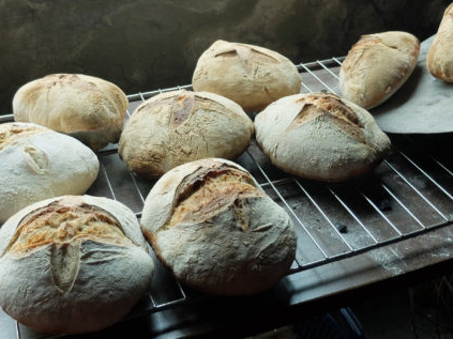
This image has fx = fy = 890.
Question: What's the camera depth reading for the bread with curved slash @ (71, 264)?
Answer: 1.21 meters

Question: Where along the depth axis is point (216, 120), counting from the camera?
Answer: 1.52 meters

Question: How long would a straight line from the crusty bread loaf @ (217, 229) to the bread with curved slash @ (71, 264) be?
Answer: 0.21 meters

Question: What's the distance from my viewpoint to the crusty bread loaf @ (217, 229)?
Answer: 1.26 meters

